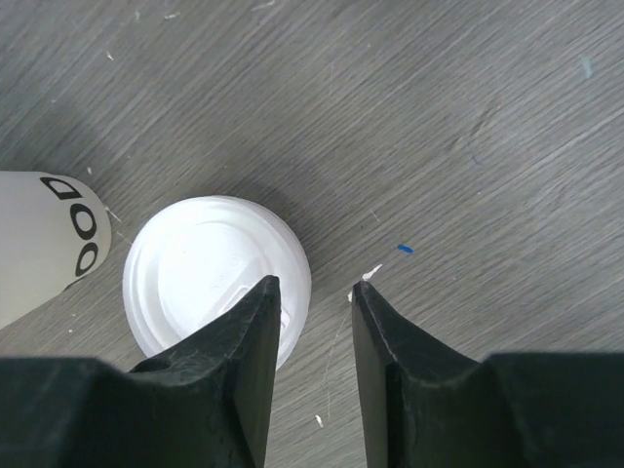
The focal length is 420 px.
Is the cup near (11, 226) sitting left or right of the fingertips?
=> left
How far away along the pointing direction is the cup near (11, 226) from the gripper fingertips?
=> 3.2 cm
